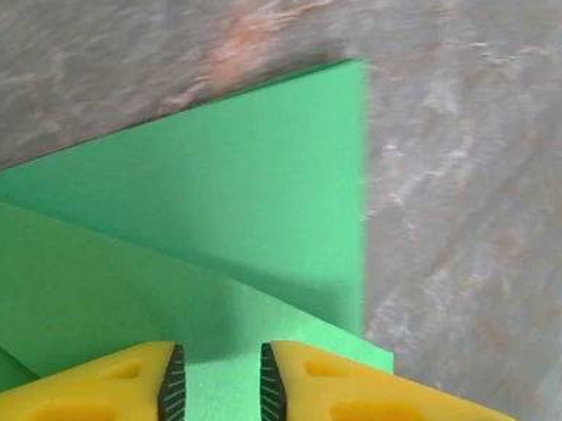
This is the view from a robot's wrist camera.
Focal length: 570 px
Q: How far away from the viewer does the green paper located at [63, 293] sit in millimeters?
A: 78mm
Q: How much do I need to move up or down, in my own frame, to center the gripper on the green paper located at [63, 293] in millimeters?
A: 21mm up
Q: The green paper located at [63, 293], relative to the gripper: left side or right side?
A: left
